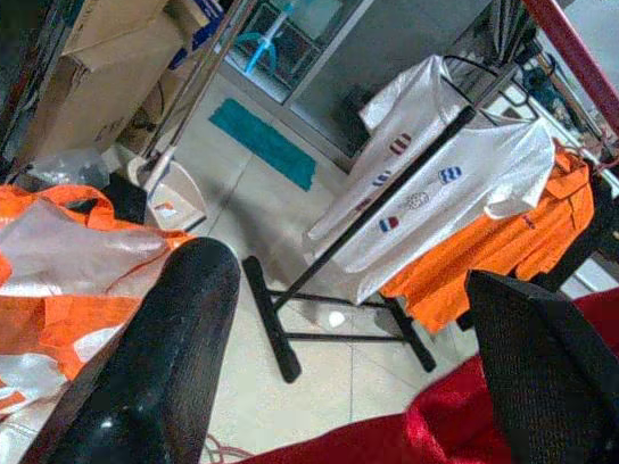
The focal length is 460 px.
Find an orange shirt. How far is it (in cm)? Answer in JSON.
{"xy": [523, 245], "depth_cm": 134.0}
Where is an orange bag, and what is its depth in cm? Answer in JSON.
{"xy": [46, 279], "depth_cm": 75.2}
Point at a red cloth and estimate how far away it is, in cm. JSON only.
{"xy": [440, 450], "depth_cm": 19.9}
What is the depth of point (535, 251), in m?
1.349
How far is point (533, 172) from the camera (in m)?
1.038
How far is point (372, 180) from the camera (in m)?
1.087
